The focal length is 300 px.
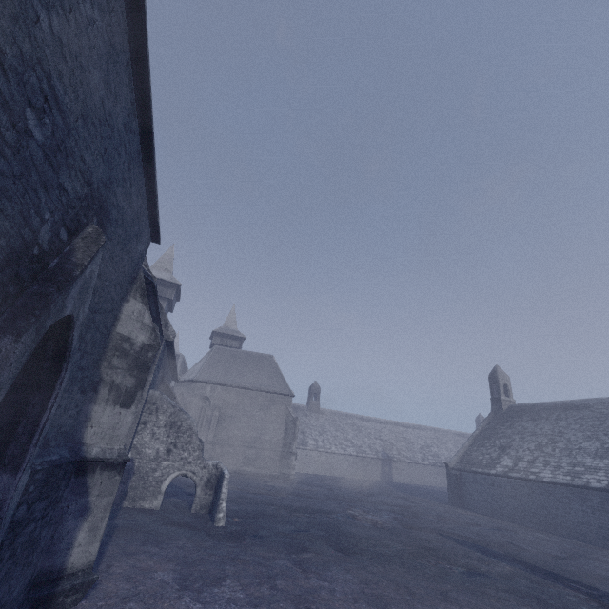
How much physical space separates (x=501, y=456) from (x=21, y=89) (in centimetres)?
3165

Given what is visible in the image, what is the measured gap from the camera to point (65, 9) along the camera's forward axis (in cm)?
268

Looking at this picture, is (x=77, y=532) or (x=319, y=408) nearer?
(x=77, y=532)

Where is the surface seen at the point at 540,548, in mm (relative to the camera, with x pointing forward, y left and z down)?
(14422, -11154, 11560)

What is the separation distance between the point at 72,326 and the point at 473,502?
30518 millimetres

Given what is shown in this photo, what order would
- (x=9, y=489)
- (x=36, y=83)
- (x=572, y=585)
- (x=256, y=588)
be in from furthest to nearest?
(x=572, y=585)
(x=256, y=588)
(x=9, y=489)
(x=36, y=83)

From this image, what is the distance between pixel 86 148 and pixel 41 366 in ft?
9.35

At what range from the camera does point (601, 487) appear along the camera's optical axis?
680 inches

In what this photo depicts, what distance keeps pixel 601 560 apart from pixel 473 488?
11.6 meters

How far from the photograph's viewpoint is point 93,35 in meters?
3.19

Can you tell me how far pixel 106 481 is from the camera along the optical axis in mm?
6195

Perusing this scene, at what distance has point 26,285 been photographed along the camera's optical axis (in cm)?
319

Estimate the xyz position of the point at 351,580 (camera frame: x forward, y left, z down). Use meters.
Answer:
(8.03, -1.24, 7.29)

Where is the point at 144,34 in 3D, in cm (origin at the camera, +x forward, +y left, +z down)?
(393, 207, -348)

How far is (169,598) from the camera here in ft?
20.0

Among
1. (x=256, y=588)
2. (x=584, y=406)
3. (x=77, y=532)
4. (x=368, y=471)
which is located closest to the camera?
(x=77, y=532)

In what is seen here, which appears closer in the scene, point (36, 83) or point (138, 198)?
point (36, 83)

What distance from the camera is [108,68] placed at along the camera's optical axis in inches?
144

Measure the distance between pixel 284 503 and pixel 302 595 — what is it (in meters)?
11.4

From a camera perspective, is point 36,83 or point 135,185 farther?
point 135,185

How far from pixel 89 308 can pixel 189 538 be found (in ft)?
28.6

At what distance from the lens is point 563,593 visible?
29.8ft

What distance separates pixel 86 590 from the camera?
5.61 metres
